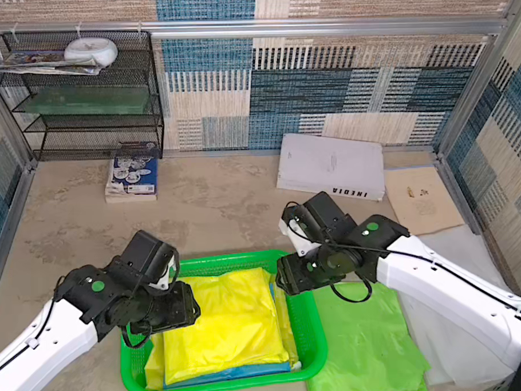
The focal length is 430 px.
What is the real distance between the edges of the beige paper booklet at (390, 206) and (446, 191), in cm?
16.2
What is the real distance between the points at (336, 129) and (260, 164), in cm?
23.8
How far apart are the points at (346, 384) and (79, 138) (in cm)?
90.0
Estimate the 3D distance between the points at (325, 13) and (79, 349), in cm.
83.8
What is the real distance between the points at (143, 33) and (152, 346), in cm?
65.2
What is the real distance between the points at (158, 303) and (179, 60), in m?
0.628
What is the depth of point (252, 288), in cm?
88.0
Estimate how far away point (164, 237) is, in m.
1.055
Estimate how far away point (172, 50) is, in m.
1.023
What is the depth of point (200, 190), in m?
1.150
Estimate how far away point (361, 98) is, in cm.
115.1
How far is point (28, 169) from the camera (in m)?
1.244
